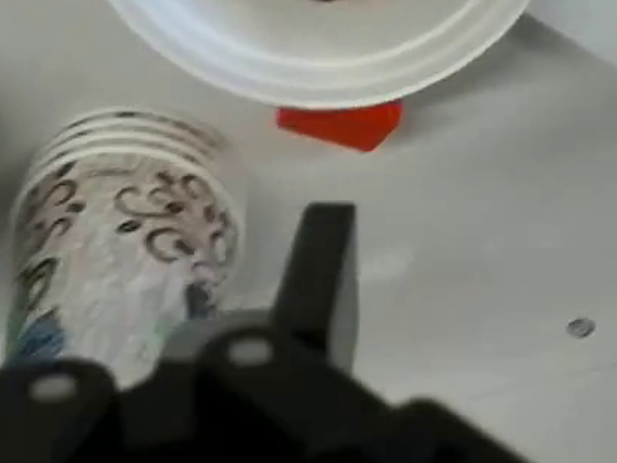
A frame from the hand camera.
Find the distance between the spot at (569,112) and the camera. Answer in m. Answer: Looking through the camera, the spot at (569,112) is about 0.455 metres away.
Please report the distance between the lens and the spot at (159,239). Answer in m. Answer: The spot at (159,239) sits 0.395 metres from the camera.
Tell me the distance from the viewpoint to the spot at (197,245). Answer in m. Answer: The distance from the camera to the spot at (197,245) is 0.409 metres.
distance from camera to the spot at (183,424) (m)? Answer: The z-distance from the camera to the spot at (183,424) is 0.116 metres.
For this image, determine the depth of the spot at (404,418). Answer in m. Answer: In camera coordinates, the spot at (404,418) has a depth of 0.098 metres.
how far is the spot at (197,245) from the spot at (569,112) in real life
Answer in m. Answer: A string stretched from the spot at (569,112) to the spot at (197,245) would measure 0.167 metres.
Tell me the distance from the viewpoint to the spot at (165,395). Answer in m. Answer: From the viewpoint of this photo, the spot at (165,395) is 0.120 metres away.
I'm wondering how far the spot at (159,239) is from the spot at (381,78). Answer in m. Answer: The real-world distance between the spot at (381,78) and the spot at (159,239) is approximately 0.096 metres.
